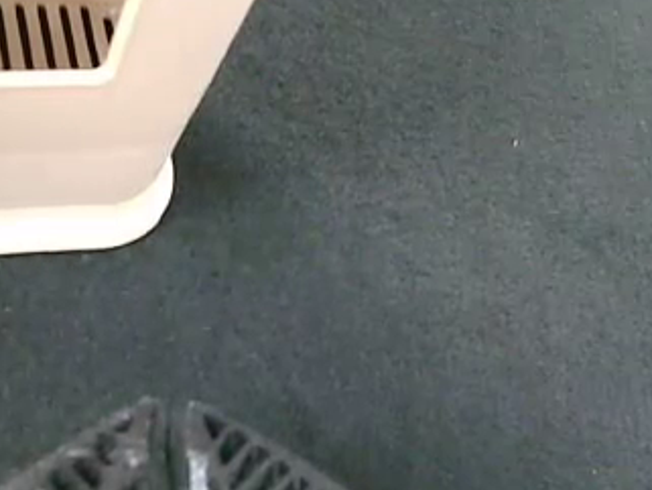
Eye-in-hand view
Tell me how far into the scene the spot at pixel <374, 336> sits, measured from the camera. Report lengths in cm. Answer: Somewhere near 19.0 centimeters.
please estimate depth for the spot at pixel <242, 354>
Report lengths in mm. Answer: Roughly 178 millimeters from the viewpoint.
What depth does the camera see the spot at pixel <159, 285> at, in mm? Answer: Close to 177 millimeters.
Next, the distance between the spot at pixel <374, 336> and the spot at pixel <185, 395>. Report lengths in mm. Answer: About 42 millimeters apart.
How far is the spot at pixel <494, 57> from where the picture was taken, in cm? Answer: Close to 23.0 centimeters.
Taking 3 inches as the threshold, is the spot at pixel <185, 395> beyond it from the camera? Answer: yes
